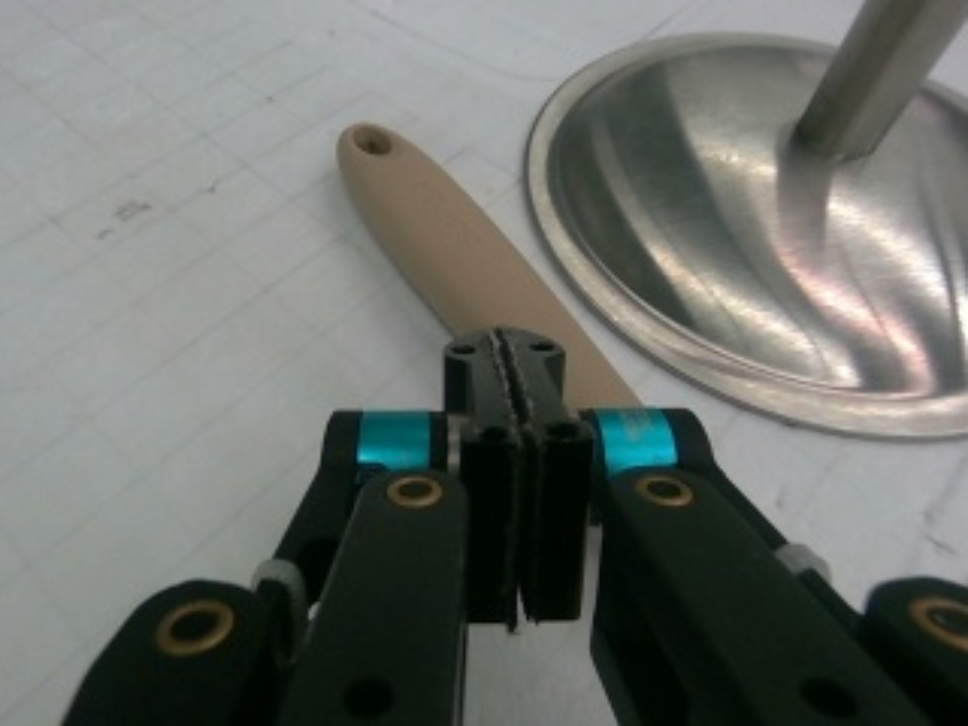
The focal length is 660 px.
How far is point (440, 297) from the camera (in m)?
0.140
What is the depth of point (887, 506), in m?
0.127
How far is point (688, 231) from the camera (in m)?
0.160
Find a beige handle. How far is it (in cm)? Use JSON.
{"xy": [458, 261], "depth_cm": 13.9}
